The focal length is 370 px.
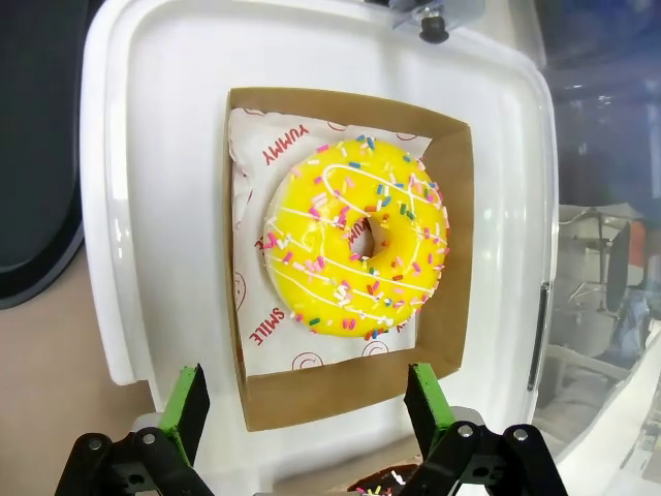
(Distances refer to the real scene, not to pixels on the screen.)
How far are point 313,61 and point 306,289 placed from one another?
115 millimetres

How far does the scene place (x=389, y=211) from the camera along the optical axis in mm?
166

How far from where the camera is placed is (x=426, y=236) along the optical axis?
0.172 m

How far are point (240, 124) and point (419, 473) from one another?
14.6 cm

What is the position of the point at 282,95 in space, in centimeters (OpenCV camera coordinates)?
(-2.0, -6.8, 14.7)

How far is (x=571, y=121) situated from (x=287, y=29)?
30.3 cm

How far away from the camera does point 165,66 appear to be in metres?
0.139

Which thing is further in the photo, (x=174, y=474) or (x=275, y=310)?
(x=275, y=310)

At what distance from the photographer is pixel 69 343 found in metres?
0.142

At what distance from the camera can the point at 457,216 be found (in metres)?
0.197

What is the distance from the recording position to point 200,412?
0.403 ft

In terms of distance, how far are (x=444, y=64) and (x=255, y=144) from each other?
14.3 centimetres

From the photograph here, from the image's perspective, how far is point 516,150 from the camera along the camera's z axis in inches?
10.11

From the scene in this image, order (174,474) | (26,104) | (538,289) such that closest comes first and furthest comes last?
1. (174,474)
2. (26,104)
3. (538,289)

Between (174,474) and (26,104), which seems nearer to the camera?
(174,474)

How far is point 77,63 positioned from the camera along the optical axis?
0.125m

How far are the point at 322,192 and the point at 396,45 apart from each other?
0.116 m

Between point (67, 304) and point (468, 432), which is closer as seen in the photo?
point (468, 432)

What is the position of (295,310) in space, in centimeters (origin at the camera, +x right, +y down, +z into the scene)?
(-1.5, 2.4, 16.0)

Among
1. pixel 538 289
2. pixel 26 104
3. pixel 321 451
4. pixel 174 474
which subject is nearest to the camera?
pixel 174 474

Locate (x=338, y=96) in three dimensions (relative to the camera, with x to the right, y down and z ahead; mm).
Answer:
(3, -70, 155)

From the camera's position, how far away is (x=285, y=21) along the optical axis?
0.510 feet

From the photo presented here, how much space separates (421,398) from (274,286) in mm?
79
